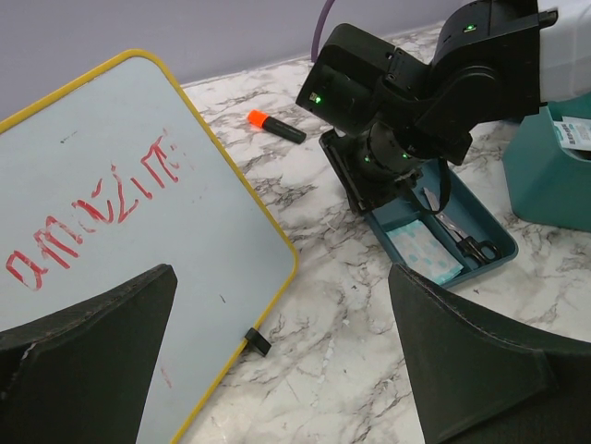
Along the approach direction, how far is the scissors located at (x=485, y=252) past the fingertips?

20.1 cm ahead.

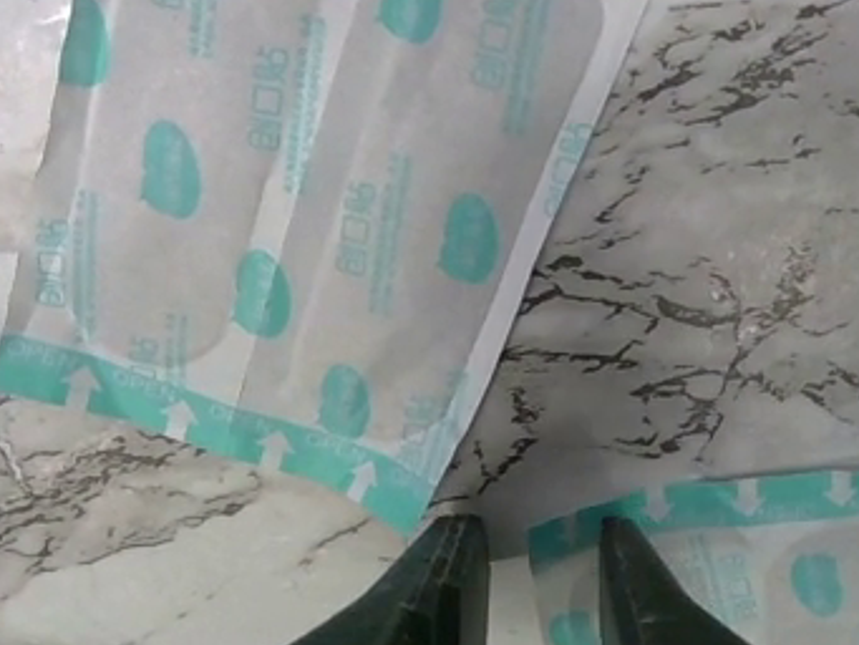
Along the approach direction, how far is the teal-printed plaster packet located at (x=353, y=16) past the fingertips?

3.2 cm ahead.

